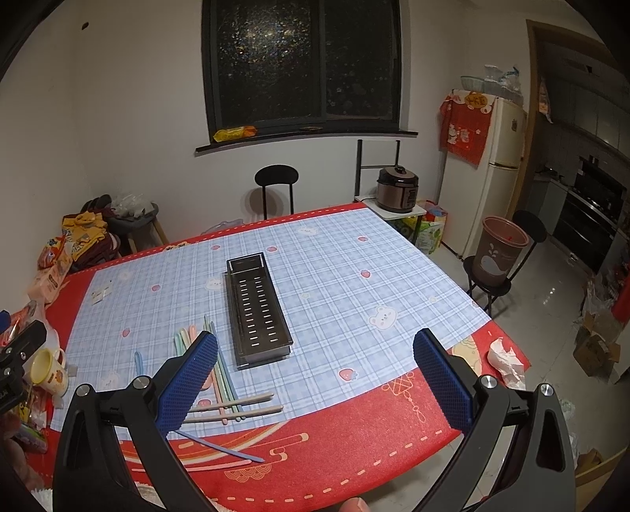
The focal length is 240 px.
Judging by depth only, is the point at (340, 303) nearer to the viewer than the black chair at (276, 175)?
yes
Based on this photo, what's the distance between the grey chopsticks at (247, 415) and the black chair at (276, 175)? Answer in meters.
approx. 1.204 meters
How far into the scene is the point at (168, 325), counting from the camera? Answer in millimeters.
approx. 461 millimeters
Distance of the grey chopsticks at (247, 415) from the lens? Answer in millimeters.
approx. 316 millimeters
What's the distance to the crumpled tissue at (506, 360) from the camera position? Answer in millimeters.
approx. 320 millimeters
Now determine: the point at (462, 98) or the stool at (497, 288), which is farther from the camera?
the point at (462, 98)
